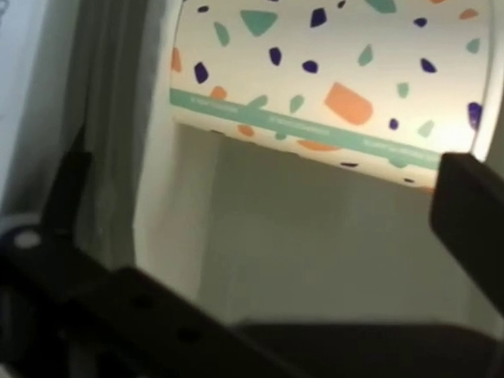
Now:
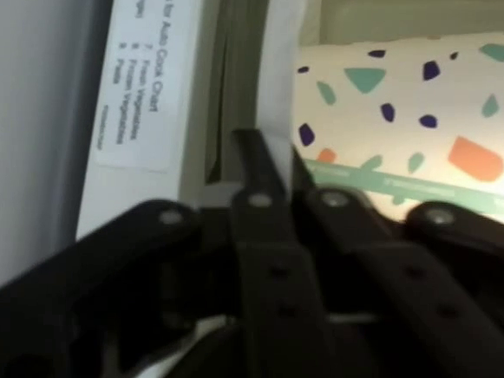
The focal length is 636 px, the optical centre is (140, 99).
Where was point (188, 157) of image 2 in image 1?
[35, 101]
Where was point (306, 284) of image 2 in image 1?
on the gripper
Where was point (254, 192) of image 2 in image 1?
on the gripper
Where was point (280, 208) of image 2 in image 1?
on the gripper
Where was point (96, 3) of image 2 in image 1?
out of view
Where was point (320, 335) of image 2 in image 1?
on the gripper
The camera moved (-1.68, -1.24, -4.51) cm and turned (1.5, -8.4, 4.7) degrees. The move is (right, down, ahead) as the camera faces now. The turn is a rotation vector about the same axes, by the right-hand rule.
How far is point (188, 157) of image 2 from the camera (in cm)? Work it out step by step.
In image 1: (35, 101)
Lens distortion: small
Without the rotation = (35, 101) rotated by (-1.5, 8.4, -4.7) degrees = (130, 122)
Shift in x = 130 − 188 = -58 px
Pixels from centre = 130 − 140 = -10 px
Depth = (focal length × move right − pixels from centre × move ahead) ÷ shift = (636 × (-1.68) − (-10) × (-4.51)) ÷ (-58) = (-1068.48 − 45.1) ÷ (-58) = -1113.58 ÷ (-58) = 19.2 cm
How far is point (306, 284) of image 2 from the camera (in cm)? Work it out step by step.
In image 1: it moves with the camera, so can't triangulate
Depth ≈ 9.3 cm
